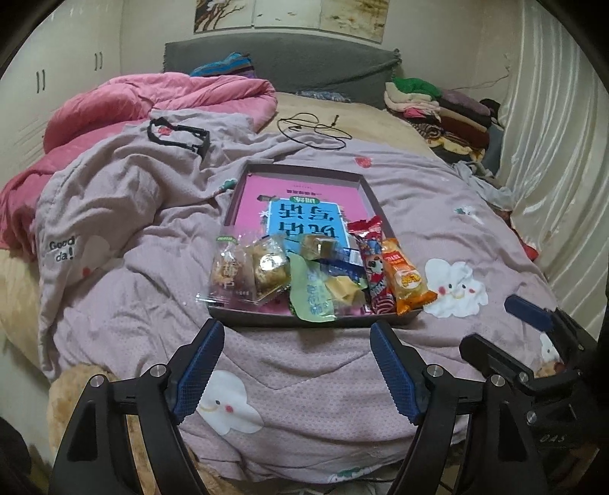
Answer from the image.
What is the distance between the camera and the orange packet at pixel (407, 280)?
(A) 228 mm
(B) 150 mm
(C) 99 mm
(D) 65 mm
A
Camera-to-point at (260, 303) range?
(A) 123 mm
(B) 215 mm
B
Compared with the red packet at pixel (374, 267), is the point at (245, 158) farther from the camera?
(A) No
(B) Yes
B
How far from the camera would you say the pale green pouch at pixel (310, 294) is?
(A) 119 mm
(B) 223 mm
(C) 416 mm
B
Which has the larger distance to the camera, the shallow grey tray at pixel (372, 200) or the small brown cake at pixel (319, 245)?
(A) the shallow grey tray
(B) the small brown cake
A
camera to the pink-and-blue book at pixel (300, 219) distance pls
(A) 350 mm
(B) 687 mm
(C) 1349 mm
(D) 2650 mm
A
